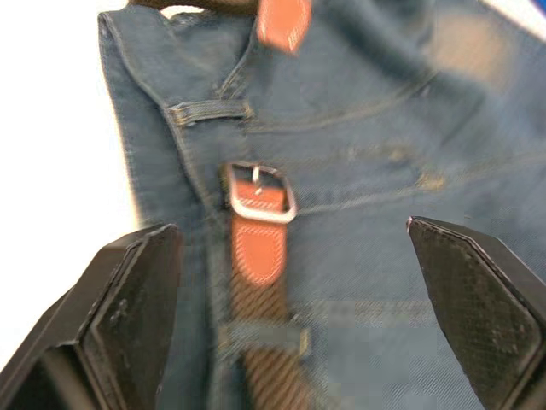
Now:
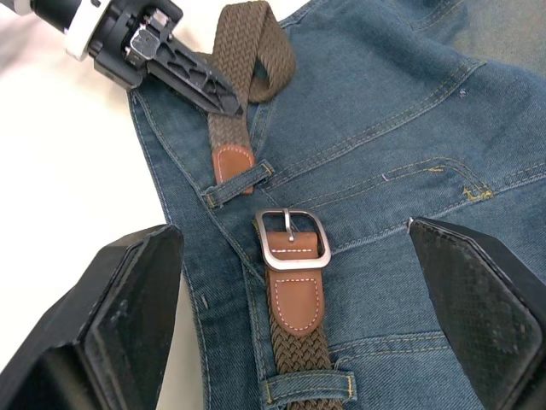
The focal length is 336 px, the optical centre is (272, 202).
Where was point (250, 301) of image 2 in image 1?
[210, 248]
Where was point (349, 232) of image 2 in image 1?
[314, 196]
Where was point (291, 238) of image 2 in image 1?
[258, 191]
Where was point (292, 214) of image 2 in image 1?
[260, 170]
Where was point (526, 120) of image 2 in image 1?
[477, 124]
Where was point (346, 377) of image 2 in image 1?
[302, 333]
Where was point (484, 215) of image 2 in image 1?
[437, 199]
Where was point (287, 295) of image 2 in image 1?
[250, 243]
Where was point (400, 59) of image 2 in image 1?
[373, 53]
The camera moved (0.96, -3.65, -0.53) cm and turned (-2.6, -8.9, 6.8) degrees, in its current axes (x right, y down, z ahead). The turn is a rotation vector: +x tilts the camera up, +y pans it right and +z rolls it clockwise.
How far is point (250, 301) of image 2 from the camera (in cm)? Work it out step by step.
Same point in image 1: (210, 248)
Lens distortion: small
Corrected for the turn = (210, 248) rotated by (2.6, 8.9, -6.8) degrees = (268, 236)
Shift in y = 236 − 301 = -65 px
Pixels from centre = 236 − 202 = 34 px
Depth = (focal length × move down − pixels from centre × move ahead) ÷ shift = (336 × (-3.65) − 34 × (-0.53)) ÷ (-65) = (-1226.4 − (-18.02)) ÷ (-65) = -1208.38 ÷ (-65) = 18.6 cm
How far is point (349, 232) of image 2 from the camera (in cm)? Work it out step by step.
Same point in image 1: (314, 196)
Lens distortion: small
Corrected for the turn = (314, 196) rotated by (2.6, 8.9, -6.8) degrees = (367, 172)
Shift in y = 172 − 232 = -60 px
Pixels from centre = 172 − 202 = -30 px
Depth = (focal length × move down − pixels from centre × move ahead) ÷ shift = (336 × (-3.65) − (-30) × (-0.53)) ÷ (-60) = (-1226.4 − 15.9) ÷ (-60) = -1242.3 ÷ (-60) = 20.7 cm
